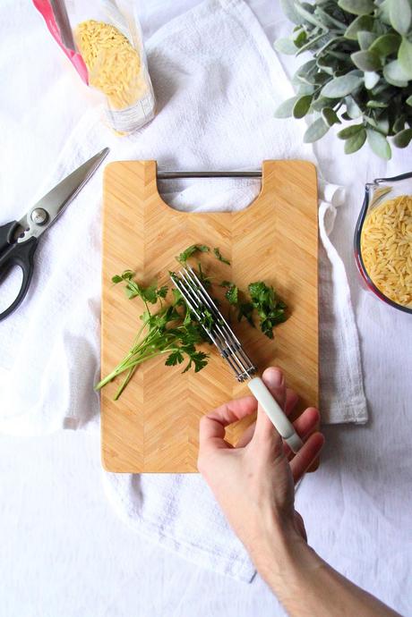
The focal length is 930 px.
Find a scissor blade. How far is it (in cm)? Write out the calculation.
Location: (60, 197)
Endpoints: (17, 240), (107, 147)
Size in pixels = sqrt((107 - 17)^2 + (240 - 147)^2) = 129 px
True size ≈ 12.9 cm
Distance from the camera = focal length * true size / size in pixels = 930 * 12.9 / 129 = 93.0 cm
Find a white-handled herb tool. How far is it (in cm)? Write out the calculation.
Location: (233, 350)
Endpoints: (179, 272), (297, 449)
Size in pixels = sqrt((297 - 179)^2 + (449 - 272)^2) = 213 px
True size ≈ 20.0 cm
Distance from the camera = focal length * true size / size in pixels = 930 * 20.0 / 213 = 87.3 cm
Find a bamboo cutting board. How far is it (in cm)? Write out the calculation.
Location: (252, 257)
Endpoints: (133, 469), (265, 161)
Size in pixels = sqrt((265 - 133)^2 + (469 - 161)^2) = 335 px
True size ≈ 32.6 cm
Distance from the camera = focal length * true size / size in pixels = 930 * 32.6 / 335 = 90.5 cm
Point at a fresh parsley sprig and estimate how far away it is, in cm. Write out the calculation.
Location: (159, 333)
Endpoints: (115, 400), (164, 285)
Size in pixels = sqrt((164 - 115)^2 + (400 - 285)^2) = 125 px
True size ≈ 11.7 cm
Distance from the camera = focal length * true size / size in pixels = 930 * 11.7 / 125 = 87.0 cm
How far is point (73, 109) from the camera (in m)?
0.95
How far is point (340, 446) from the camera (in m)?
0.93
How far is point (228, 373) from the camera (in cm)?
89.3
